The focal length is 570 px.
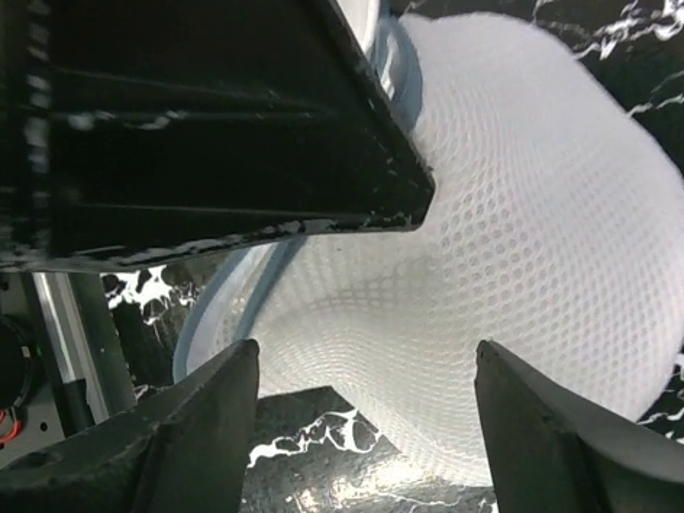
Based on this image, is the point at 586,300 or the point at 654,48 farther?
the point at 654,48

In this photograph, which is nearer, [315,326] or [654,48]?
[315,326]

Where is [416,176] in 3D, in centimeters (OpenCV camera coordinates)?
(1.6, -1.7, 12.1)

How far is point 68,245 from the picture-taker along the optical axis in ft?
0.274

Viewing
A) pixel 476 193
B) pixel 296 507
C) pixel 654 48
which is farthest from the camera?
pixel 296 507

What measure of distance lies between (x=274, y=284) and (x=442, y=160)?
0.052 metres

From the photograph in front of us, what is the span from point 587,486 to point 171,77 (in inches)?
3.19

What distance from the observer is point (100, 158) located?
0.082 meters

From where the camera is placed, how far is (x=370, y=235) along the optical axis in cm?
13.3

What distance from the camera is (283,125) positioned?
10.0cm

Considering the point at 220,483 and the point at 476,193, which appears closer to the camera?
the point at 220,483

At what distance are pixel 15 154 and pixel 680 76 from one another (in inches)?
11.80

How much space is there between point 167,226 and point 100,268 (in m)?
0.012

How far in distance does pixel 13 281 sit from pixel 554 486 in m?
0.406

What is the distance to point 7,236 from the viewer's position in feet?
0.258

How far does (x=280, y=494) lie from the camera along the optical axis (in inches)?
12.96

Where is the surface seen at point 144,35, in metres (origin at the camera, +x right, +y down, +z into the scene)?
(-0.027, -0.031, 0.081)

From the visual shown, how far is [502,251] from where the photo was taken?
0.460 feet

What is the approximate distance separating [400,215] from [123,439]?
0.070m

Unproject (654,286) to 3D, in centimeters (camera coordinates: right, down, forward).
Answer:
(9.1, 0.9, 16.0)

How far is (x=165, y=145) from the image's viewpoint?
3.51 inches

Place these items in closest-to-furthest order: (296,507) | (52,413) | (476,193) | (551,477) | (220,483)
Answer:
1. (551,477)
2. (220,483)
3. (476,193)
4. (296,507)
5. (52,413)

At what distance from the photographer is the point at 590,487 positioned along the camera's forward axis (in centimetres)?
6.9
